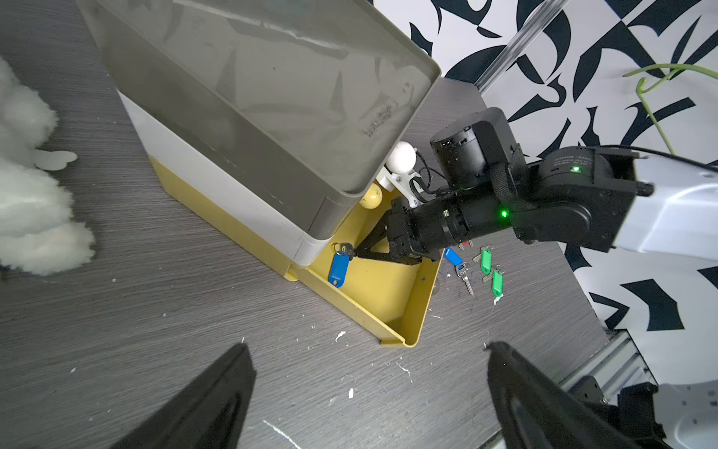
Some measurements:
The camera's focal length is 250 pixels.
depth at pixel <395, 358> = 34 cm
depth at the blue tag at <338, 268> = 35 cm
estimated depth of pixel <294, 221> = 20 cm
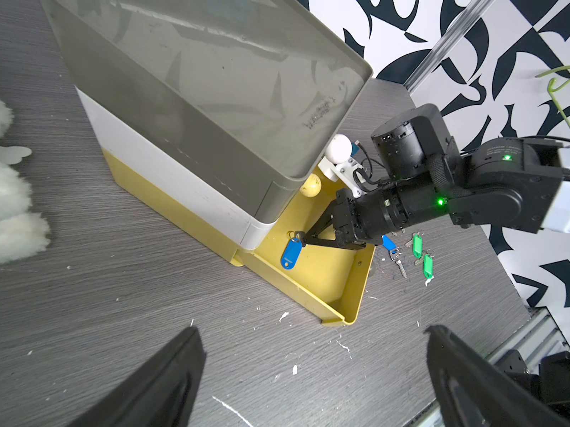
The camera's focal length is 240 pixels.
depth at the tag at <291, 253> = 37 cm
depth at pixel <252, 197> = 19 cm
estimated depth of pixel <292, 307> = 34 cm
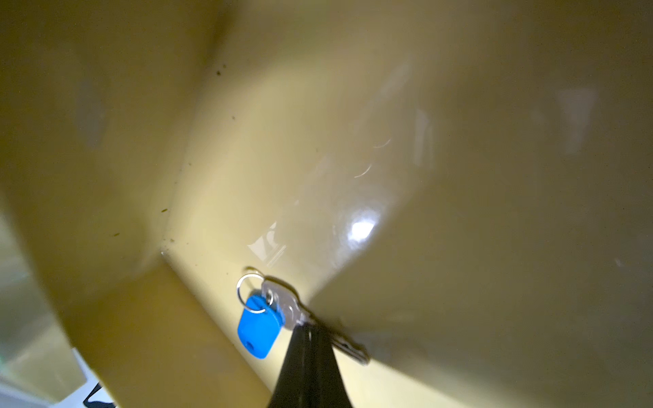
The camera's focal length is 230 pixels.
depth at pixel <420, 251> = 6 cm
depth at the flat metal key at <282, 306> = 10 cm
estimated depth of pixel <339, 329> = 9 cm
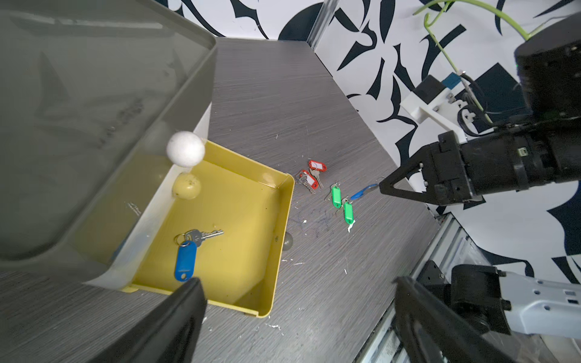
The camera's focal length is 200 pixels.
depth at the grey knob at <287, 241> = 33 cm
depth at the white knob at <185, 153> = 16 cm
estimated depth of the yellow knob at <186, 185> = 22 cm
